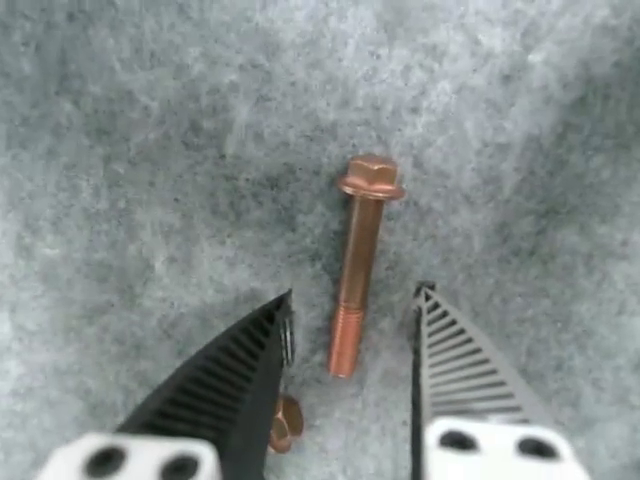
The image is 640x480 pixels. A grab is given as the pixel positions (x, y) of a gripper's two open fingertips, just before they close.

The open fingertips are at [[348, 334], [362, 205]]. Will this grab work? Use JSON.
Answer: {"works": false, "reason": "too_narrow"}

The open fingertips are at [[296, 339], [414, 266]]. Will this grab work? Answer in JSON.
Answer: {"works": false, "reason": "slips"}

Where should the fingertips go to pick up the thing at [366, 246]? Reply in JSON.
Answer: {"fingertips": [[304, 266], [408, 275]]}

